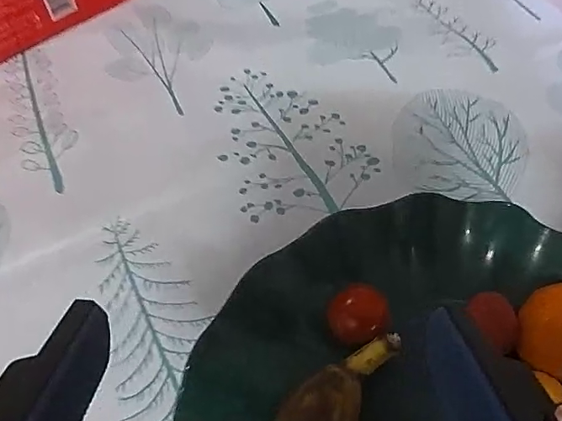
Is the part of the green plate at (426, 249) lost if only the left half of the frame is kept? yes
To group a napkin with the green plate at (426, 249), which side of the photo, left or right, should it be placed on? right
